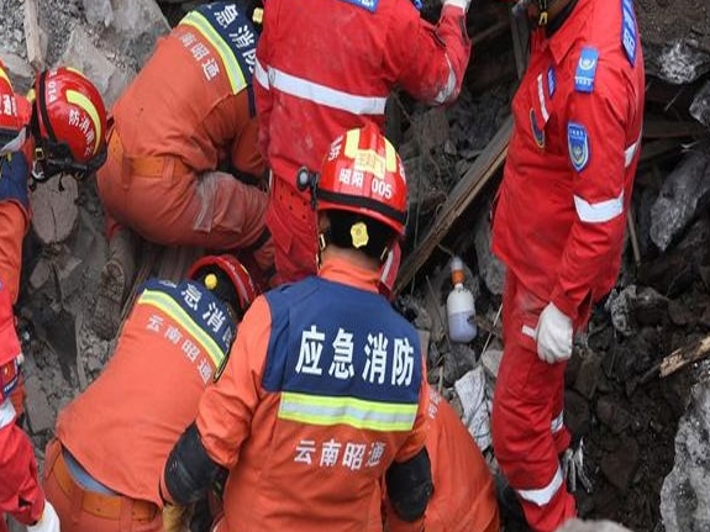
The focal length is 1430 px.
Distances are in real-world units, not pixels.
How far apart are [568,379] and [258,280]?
5.19ft

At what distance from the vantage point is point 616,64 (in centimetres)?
507

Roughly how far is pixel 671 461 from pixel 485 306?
1278mm

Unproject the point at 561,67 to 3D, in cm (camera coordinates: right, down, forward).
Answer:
(73, -71, 515)

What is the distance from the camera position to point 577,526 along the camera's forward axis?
224cm

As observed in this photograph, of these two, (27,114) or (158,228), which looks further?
(158,228)

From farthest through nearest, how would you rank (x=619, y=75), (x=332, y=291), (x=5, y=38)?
(x=5, y=38), (x=619, y=75), (x=332, y=291)

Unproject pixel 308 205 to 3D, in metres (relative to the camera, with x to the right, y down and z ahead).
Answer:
(-0.20, -0.26, 6.08)

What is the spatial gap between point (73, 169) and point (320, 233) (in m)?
1.66

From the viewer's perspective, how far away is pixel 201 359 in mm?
5508

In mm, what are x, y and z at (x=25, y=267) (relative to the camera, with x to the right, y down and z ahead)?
(-1508, 7, 6437)

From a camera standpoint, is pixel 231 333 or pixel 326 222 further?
pixel 231 333

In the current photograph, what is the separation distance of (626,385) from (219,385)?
2.62m

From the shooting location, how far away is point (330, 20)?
573 cm

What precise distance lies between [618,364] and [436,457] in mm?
1088

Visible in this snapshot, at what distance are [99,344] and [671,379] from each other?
98.8 inches

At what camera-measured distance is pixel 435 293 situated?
7026 mm

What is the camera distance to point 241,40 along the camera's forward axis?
6.30 meters

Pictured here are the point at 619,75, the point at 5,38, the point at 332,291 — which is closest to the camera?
the point at 332,291

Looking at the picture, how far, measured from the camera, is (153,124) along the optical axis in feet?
20.4

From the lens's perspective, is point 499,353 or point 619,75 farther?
point 499,353

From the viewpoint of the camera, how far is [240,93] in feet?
20.8

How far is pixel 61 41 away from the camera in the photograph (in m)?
6.50
